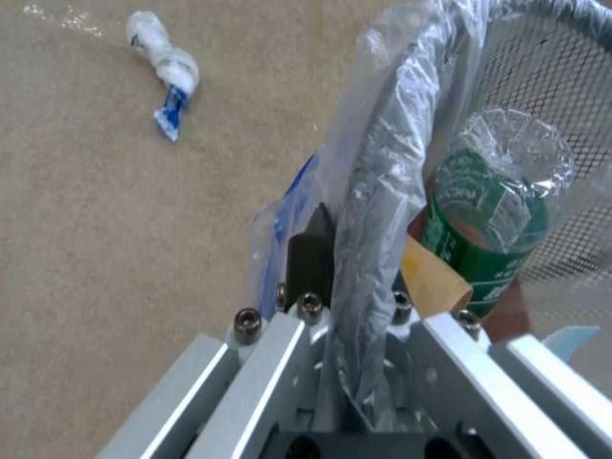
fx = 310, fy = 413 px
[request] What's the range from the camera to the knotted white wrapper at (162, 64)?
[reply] 21.6 inches.
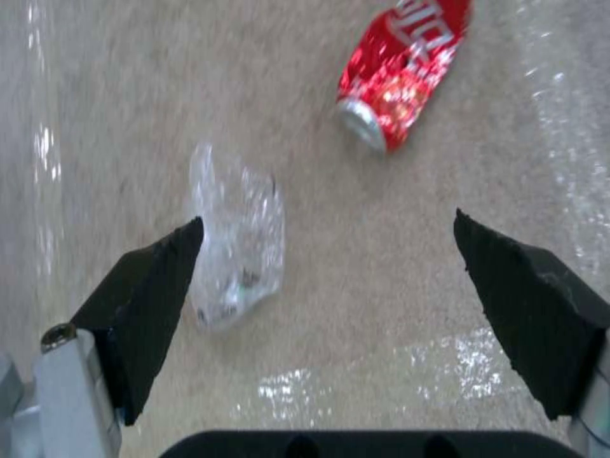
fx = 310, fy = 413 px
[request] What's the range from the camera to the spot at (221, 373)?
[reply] 12.2 inches.
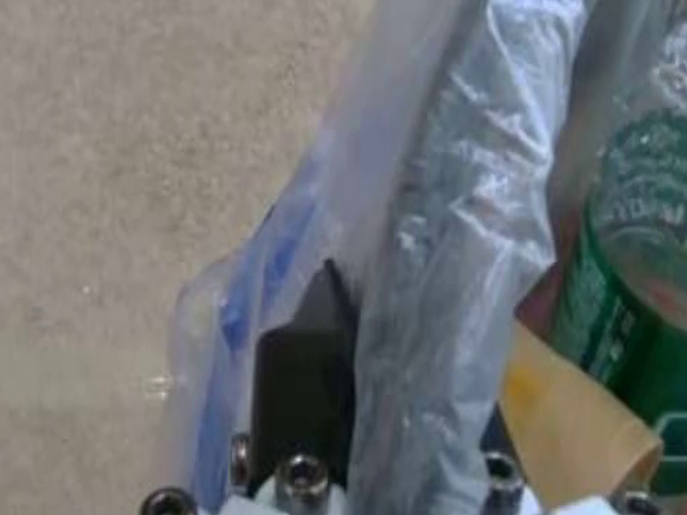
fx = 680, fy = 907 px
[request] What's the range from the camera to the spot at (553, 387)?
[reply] 5.9 inches.
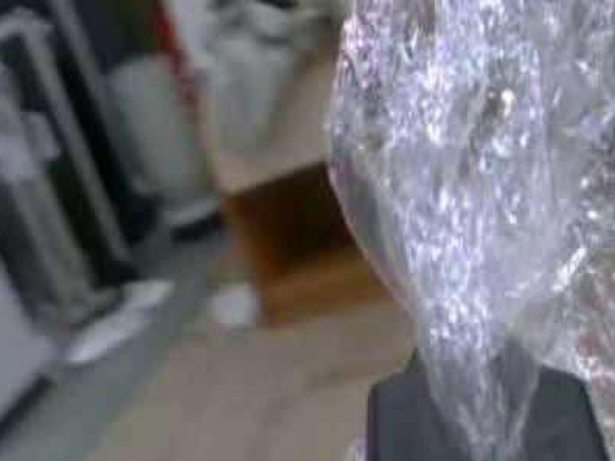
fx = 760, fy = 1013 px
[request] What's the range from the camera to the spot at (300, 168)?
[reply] 69.8 inches.
